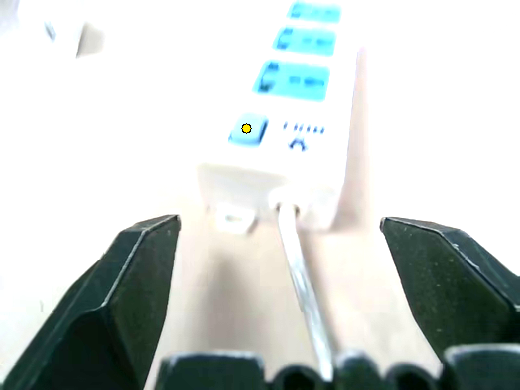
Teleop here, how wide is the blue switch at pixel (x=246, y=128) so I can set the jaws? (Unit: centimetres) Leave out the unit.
1.2
